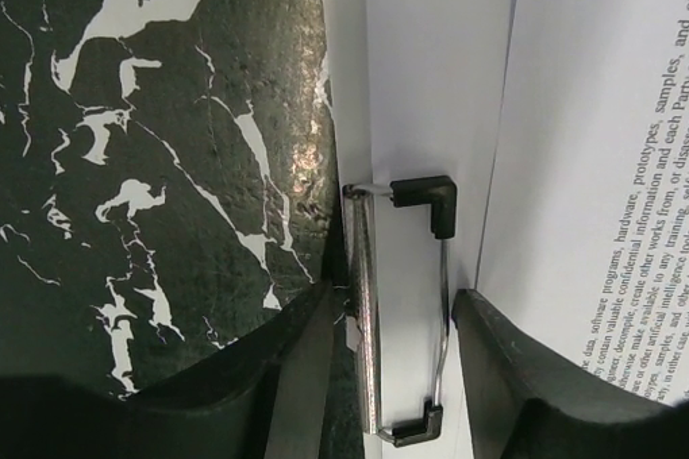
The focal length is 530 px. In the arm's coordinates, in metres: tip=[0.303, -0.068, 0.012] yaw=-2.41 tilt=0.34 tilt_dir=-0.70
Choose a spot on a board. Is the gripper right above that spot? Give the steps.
Board: pixel (416, 107)
Where the gripper would land: (397, 301)
Offset right in the image ~ 0.004 m
Offset up in the image ~ 0.055 m
Image right, in the arm's axes = (cos(yaw), sin(yaw)) = (cos(-2.41), sin(-2.41)) = (-0.744, -0.668)
Image up, in the arm's axes = (-sin(yaw), cos(yaw)) = (0.668, -0.744)
Move = offset right * image right + offset up * image up = 0.004 * (-0.744, -0.668) + 0.055 * (0.668, -0.744) = (0.034, -0.044) m
New position = tip + move = (0.303, -0.068) + (0.034, -0.044) = (0.337, -0.112) m
Length of the move = sqrt(0.034**2 + (-0.044)**2) = 0.056 m
Lined up (within 0.02 m)? 0.056 >= 0.02, so no
